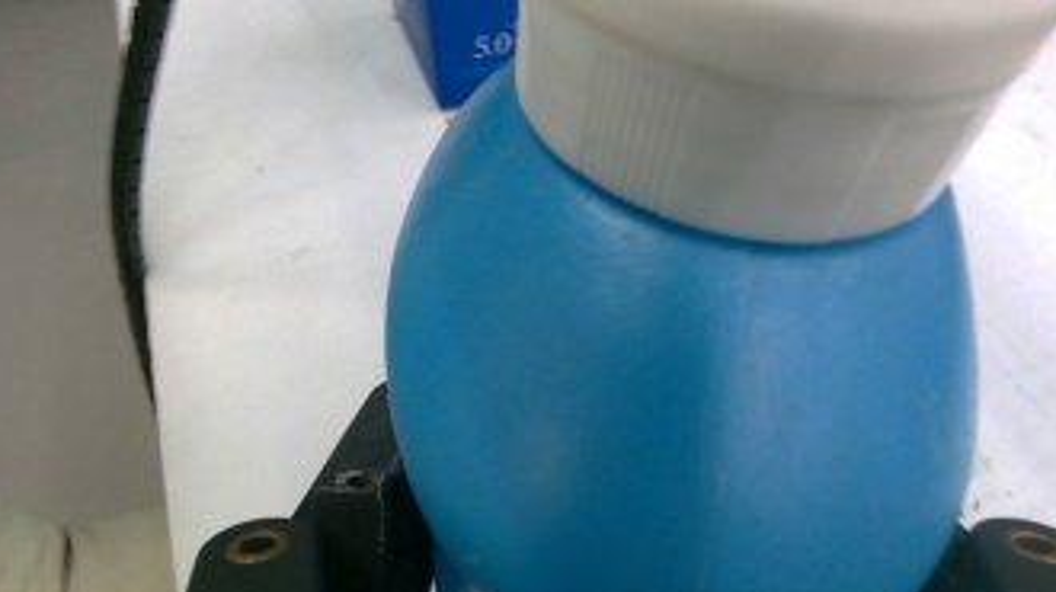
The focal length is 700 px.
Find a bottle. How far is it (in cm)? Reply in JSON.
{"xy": [680, 340], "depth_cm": 5.4}
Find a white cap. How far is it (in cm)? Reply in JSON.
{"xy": [776, 120], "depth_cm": 4.4}
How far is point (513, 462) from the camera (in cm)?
6.1
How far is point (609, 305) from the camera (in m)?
0.06
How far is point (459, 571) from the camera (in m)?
0.07
